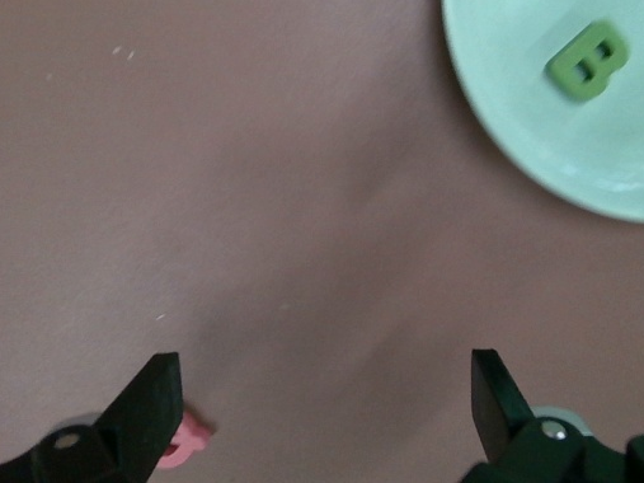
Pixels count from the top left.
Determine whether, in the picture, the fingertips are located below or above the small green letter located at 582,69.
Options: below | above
below

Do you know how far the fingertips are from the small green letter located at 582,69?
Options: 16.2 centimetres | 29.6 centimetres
16.2 centimetres

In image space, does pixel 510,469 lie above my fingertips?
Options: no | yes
no

